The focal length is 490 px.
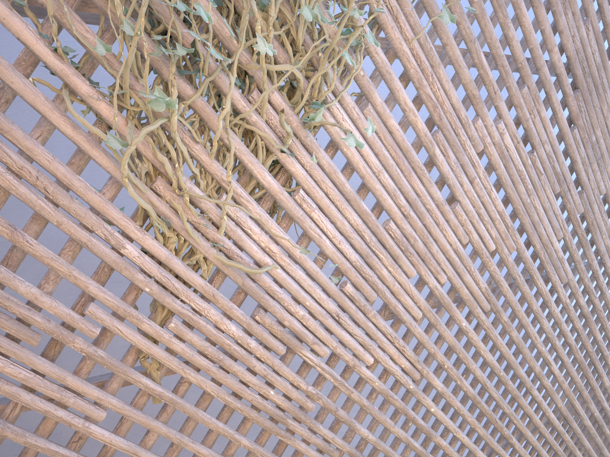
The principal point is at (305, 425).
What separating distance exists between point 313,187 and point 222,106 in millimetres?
289

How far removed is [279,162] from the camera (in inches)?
50.0

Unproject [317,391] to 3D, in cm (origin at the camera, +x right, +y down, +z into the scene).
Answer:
(4, -10, 150)

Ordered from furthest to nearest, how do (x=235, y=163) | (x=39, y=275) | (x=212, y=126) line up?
(x=39, y=275) → (x=235, y=163) → (x=212, y=126)

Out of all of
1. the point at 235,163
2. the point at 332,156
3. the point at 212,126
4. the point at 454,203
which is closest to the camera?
the point at 212,126

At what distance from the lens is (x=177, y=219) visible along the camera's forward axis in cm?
112

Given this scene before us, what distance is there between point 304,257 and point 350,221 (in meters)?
0.19

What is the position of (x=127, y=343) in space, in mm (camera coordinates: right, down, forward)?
(-910, -423, 2516)

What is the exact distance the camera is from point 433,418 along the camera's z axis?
375 cm

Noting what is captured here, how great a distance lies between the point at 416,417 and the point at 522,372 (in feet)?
2.14

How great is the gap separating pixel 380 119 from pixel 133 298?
0.86 m

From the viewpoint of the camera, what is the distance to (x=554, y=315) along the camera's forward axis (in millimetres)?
2148

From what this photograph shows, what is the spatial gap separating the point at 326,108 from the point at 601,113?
52.7 inches

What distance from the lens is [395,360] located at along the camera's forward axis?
5.46ft

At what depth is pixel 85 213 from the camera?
1.01 meters

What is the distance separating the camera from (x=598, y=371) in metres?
2.53

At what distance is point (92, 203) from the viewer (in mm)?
1020

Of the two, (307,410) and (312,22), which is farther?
(307,410)

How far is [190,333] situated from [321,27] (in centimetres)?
82

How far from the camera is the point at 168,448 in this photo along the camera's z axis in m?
1.35

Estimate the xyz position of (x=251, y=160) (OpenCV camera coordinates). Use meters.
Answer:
(-0.13, -0.64, 1.18)

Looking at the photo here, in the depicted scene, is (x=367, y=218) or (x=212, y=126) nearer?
(x=212, y=126)

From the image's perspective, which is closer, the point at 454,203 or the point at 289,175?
the point at 289,175
